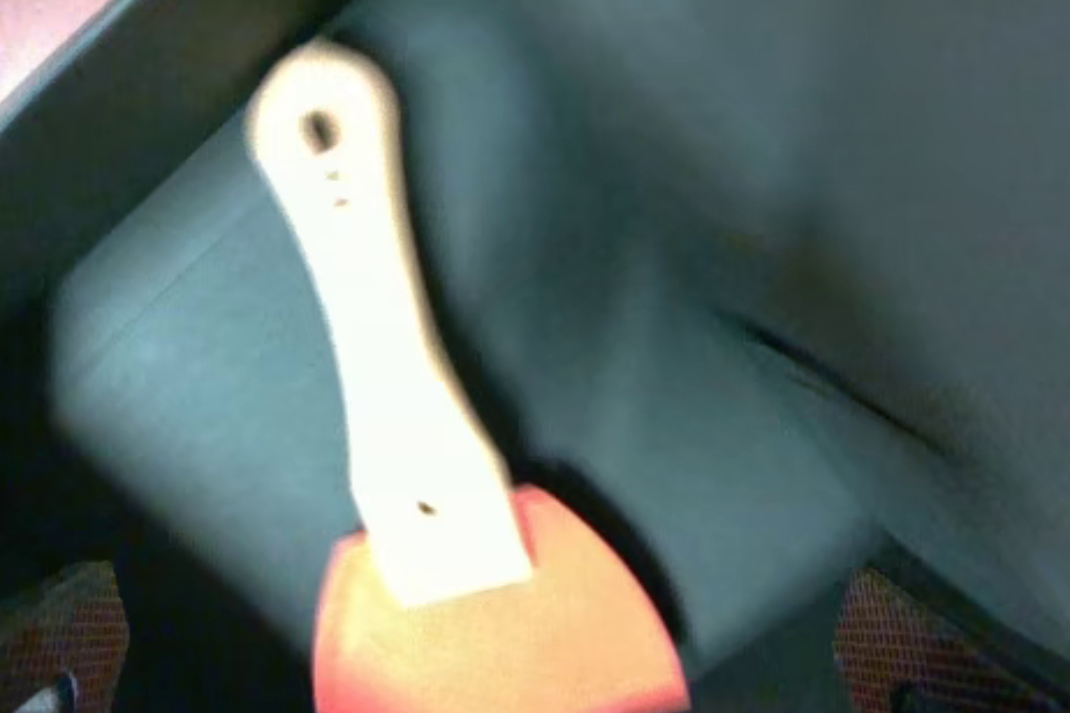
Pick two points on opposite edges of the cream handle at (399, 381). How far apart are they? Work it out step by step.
Real span ≈ 13.8 cm
Opposite edges: (301, 49), (462, 592)
Span in pixels = √((462 − 301)² + (592 − 49)²) = 566 px
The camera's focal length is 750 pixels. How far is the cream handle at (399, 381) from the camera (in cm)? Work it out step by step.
Distance = focal length × real span ÷ span in pixels = 750 × 13.8 ÷ 566 = 18.3 cm
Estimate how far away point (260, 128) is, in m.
0.158
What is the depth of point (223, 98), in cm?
16.0
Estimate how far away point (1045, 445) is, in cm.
13.4
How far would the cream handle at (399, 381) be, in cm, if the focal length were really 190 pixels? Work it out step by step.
Distance = focal length × real span ÷ span in pixels = 190 × 13.8 ÷ 566 = 4.6 cm
